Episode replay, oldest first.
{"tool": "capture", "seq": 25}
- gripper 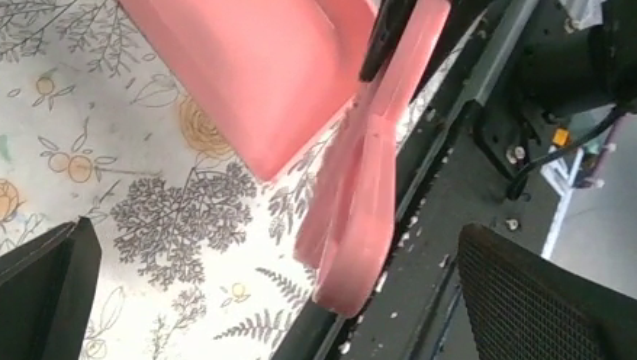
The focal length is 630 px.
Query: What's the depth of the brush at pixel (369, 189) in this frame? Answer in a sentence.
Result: The range from the camera to the brush at pixel (369, 189) is 15 centimetres.
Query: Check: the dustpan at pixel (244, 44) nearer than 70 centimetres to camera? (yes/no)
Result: Yes
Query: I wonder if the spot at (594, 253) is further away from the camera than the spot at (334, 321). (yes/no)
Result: Yes
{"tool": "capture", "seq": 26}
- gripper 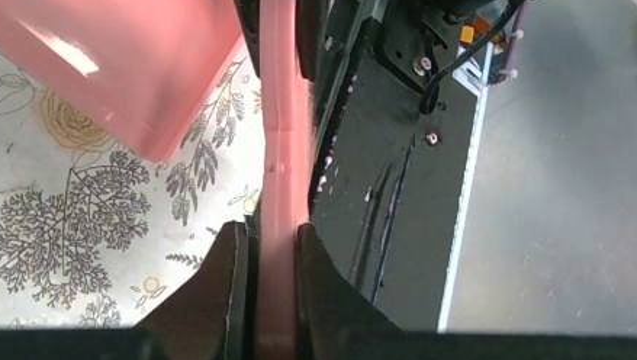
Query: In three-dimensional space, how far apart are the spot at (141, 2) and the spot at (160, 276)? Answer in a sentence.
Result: The 3D distance between the spot at (141, 2) and the spot at (160, 276) comes to 15 centimetres.
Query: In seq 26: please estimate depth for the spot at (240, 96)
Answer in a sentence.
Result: The spot at (240, 96) lies at roughly 36 centimetres from the camera.
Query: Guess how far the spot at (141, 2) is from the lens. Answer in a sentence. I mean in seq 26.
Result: Seen from the camera, the spot at (141, 2) lies at a depth of 33 centimetres.
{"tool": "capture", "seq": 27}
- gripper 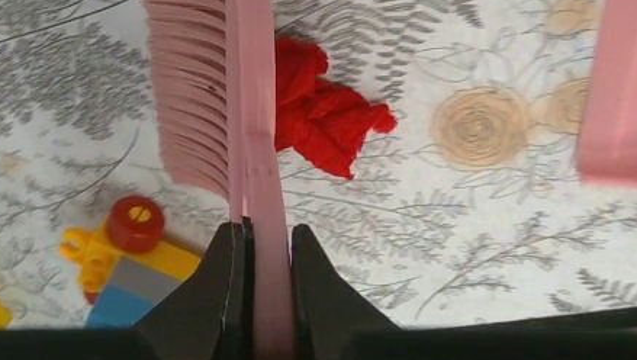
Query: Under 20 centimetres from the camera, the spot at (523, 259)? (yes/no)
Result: No
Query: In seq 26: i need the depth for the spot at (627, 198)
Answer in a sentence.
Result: Looking through the camera, the spot at (627, 198) is about 64 centimetres away.
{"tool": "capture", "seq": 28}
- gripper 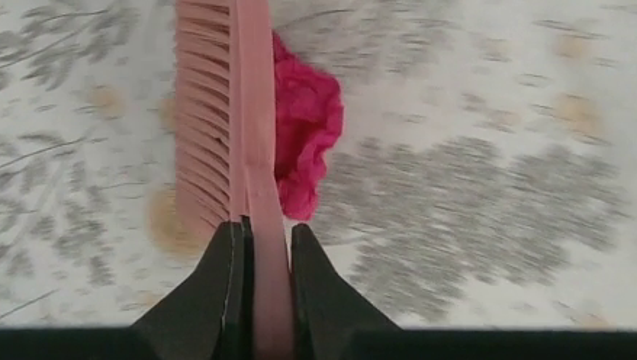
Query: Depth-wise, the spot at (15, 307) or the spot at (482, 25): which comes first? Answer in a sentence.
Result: Of the spot at (15, 307) and the spot at (482, 25), the camera is closer to the spot at (482, 25).
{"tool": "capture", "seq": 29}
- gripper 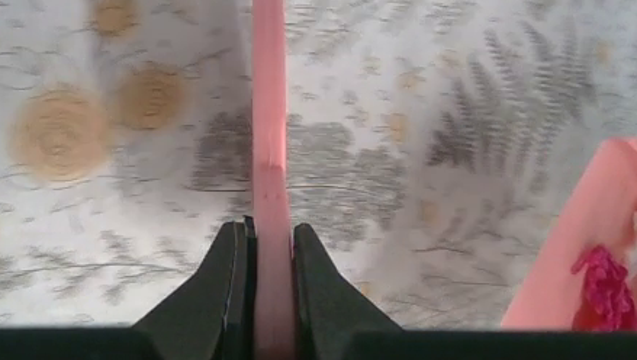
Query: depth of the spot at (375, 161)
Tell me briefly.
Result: The spot at (375, 161) is at a depth of 35 centimetres.
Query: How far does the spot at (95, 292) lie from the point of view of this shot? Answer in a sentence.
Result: Seen from the camera, the spot at (95, 292) lies at a depth of 27 centimetres.
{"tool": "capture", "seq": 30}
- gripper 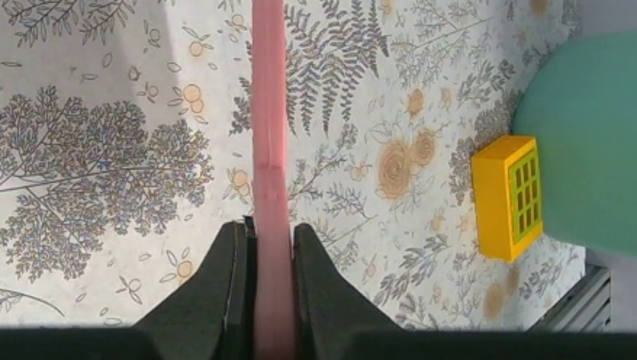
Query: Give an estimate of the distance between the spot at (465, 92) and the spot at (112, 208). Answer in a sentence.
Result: The distance of the spot at (465, 92) from the spot at (112, 208) is about 34 centimetres.
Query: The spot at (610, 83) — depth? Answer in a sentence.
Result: The camera is separated from the spot at (610, 83) by 56 centimetres.
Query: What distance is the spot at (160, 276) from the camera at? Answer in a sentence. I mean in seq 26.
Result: Measured from the camera, the spot at (160, 276) is 31 centimetres away.
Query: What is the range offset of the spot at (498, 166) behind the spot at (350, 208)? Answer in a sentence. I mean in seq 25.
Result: Compared with the spot at (350, 208), the spot at (498, 166) is farther from the lens by 34 centimetres.
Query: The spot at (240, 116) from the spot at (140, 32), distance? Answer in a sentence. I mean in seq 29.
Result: The actual distance between the spot at (240, 116) and the spot at (140, 32) is close to 6 centimetres.
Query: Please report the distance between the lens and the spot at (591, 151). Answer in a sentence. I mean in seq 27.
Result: The spot at (591, 151) appears at a camera distance of 27 centimetres.
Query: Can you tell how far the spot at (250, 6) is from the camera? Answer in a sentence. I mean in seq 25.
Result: From the look of it, the spot at (250, 6) is 37 centimetres from the camera.
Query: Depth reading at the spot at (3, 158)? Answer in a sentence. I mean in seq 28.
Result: The range from the camera to the spot at (3, 158) is 31 centimetres.
